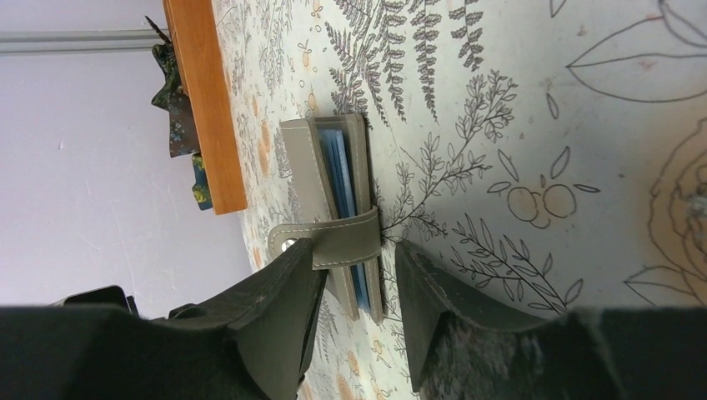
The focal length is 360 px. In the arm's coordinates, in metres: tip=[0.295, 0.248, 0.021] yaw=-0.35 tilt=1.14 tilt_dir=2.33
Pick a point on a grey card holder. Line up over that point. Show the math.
Grey card holder: at (344, 237)
Going straight down, the gripper lands at: (394, 237)
Gap right in the image ≈ -0.010 m
Gap up in the image ≈ 0.001 m
Image right, in the arm's axes = (cos(yaw), sin(yaw)) = (cos(-0.35), sin(-0.35)) = (0.939, -0.343)
Image up, in the arm's axes = (-sin(yaw), cos(yaw)) = (0.343, 0.939)
Move = gap right × image right + gap up × image up = -0.010 × (0.939, -0.343) + 0.001 × (0.343, 0.939) = (-0.009, 0.004) m
Target = tip + move = (0.295, 0.248) + (-0.009, 0.004) = (0.286, 0.252) m
Length of the move = √((-0.009)² + 0.004²) = 0.010 m
Lined up already (within 0.02 m)? 0.010 < 0.02, so yes
